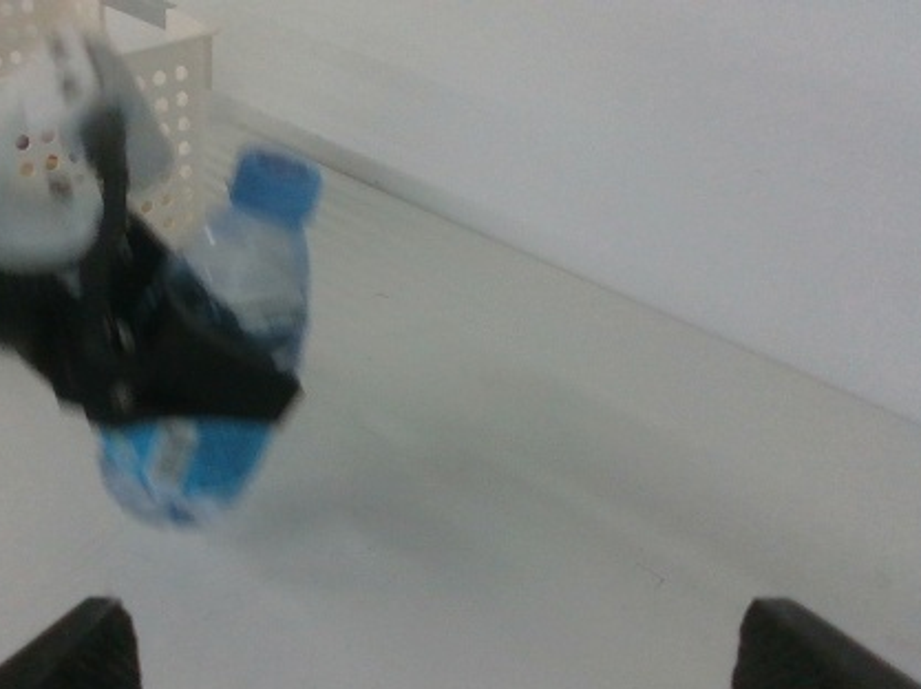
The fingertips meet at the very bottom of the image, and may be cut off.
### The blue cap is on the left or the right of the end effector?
left

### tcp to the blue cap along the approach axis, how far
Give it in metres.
0.246

